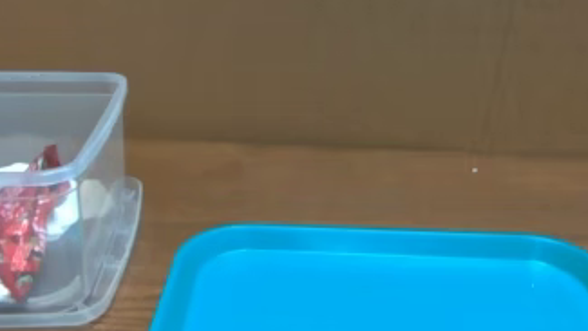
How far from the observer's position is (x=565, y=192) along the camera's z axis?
0.539 meters

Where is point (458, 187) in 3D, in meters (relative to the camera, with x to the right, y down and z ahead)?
(0.151, 0.021, 0.540)

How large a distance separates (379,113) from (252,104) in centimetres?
12.9

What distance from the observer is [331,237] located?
432 mm

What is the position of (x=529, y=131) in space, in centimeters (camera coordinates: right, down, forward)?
(24.3, -3.5, 61.5)

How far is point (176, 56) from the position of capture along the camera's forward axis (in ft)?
1.938

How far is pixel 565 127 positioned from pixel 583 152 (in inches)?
1.51

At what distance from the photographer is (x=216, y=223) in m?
0.469

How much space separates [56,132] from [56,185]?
0.188 metres

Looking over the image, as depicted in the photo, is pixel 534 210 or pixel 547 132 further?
pixel 547 132

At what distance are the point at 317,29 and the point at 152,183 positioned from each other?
8.34 inches

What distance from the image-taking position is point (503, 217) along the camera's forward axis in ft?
1.617

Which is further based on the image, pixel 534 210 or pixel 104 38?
pixel 104 38

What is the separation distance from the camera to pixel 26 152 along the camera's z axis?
0.490 m

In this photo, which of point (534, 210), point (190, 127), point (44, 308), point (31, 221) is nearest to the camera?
point (31, 221)

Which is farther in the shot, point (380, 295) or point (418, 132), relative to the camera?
point (418, 132)

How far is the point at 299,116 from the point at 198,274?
256 millimetres

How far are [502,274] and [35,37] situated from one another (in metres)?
0.487

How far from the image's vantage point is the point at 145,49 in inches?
23.20

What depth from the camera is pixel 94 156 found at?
0.336 m

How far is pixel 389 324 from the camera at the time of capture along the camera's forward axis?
0.361 metres

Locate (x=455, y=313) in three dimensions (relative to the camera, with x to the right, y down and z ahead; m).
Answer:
(0.104, 0.096, 0.372)

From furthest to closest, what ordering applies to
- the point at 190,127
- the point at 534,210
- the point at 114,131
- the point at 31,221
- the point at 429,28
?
the point at 190,127 → the point at 429,28 → the point at 534,210 → the point at 114,131 → the point at 31,221
